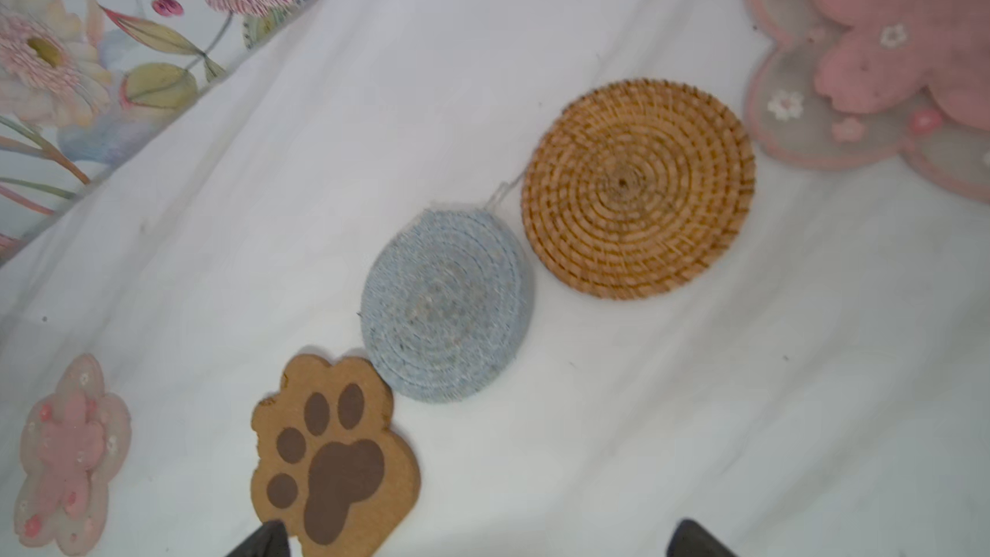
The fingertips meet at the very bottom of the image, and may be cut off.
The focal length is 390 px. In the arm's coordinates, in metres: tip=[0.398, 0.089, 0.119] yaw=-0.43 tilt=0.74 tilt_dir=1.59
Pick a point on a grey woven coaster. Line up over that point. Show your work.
Grey woven coaster: pixel (449, 281)
Spot straight below the gripper: (551, 471)
Gap right in the image ~ -0.051 m
Gap up in the image ~ 0.095 m
Image right, in the arm's axes = (cos(yaw), sin(yaw)) = (cos(-0.43), sin(-0.43)) = (0.909, -0.417)
Image up, in the arm's axes = (-sin(yaw), cos(yaw)) = (0.417, 0.909)
Move = gap right * image right + gap up * image up = -0.051 * (0.909, -0.417) + 0.095 * (0.417, 0.909) = (-0.007, 0.108) m
Goal = tip + move = (0.398, 0.089) + (-0.007, 0.108) = (0.391, 0.197) m
Length of the move = sqrt((-0.007)**2 + 0.108**2) = 0.108 m
Already lined up (within 0.02 m)? 0.108 >= 0.02, so no
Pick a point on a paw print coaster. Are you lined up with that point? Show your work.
Paw print coaster: pixel (337, 474)
Spot straight below the gripper: (551, 471)
Gap right in the image ~ -0.126 m
Gap up in the image ~ -0.007 m
Image right, in the arm's axes = (cos(yaw), sin(yaw)) = (cos(-0.43), sin(-0.43)) = (0.909, -0.417)
Image up, in the arm's axes = (-sin(yaw), cos(yaw)) = (0.417, 0.909)
Move = gap right * image right + gap up * image up = -0.126 * (0.909, -0.417) + (-0.007) * (0.417, 0.909) = (-0.117, 0.046) m
Goal = tip + move = (0.398, 0.089) + (-0.117, 0.046) = (0.281, 0.135) m
Length of the move = sqrt((-0.117)**2 + 0.046**2) = 0.126 m
Lined up (within 0.02 m)? 0.126 >= 0.02, so no
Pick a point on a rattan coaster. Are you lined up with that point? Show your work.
Rattan coaster: pixel (641, 169)
Spot straight below the gripper: (551, 471)
Gap right in the image ~ 0.053 m
Gap up in the image ~ 0.138 m
Image right, in the arm's axes = (cos(yaw), sin(yaw)) = (cos(-0.43), sin(-0.43)) = (0.909, -0.417)
Image up, in the arm's axes = (-sin(yaw), cos(yaw)) = (0.417, 0.909)
Move = gap right * image right + gap up * image up = 0.053 * (0.909, -0.417) + 0.138 * (0.417, 0.909) = (0.106, 0.103) m
Goal = tip + move = (0.398, 0.089) + (0.106, 0.103) = (0.504, 0.192) m
Length of the move = sqrt(0.106**2 + 0.103**2) = 0.148 m
Lined up (within 0.02 m)? 0.148 >= 0.02, so no
